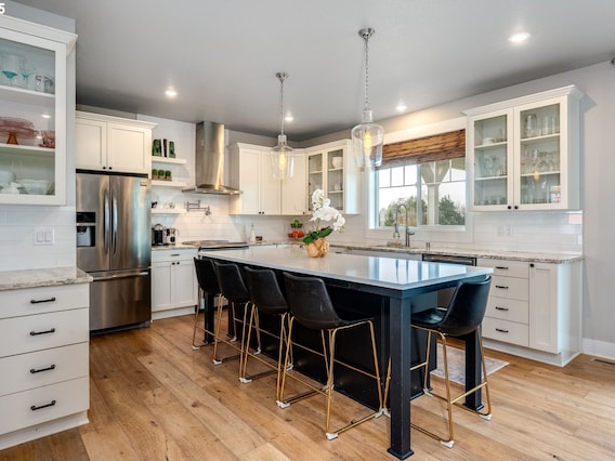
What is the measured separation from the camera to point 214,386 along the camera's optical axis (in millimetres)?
2848

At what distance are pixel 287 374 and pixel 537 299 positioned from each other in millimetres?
2282

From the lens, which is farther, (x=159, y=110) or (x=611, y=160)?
(x=159, y=110)

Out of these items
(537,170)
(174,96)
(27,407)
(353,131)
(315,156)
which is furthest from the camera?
(315,156)

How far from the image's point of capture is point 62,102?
2.45 metres

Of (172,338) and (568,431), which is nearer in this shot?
(568,431)

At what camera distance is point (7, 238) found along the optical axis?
2.51 metres

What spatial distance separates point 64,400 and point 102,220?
7.35 ft

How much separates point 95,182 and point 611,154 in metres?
5.01

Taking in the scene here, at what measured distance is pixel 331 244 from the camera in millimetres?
5576

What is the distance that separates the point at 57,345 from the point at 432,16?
3.27 meters

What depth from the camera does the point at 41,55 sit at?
2.42m

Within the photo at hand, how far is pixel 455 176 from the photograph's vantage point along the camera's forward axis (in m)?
4.66

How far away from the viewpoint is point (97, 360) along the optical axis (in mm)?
3336

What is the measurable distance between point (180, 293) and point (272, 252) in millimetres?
1698

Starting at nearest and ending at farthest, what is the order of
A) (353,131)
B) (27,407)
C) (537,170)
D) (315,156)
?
(27,407), (353,131), (537,170), (315,156)

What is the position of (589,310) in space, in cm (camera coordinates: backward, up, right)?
(-357, -75, 264)

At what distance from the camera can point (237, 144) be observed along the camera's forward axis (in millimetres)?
5688

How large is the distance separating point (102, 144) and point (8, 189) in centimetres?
209

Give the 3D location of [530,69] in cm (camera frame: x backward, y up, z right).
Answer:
(-363, 154, 212)

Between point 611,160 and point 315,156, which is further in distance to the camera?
point 315,156

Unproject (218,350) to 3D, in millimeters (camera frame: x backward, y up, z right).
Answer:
(-3652, -1163, -869)

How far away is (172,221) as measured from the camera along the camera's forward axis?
5.33 m
